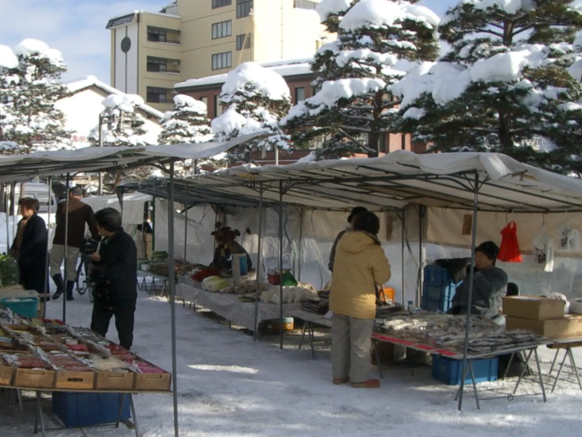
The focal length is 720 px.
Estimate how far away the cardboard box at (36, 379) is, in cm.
464.1
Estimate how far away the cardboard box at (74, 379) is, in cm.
468.8
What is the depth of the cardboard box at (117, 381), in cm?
475.4
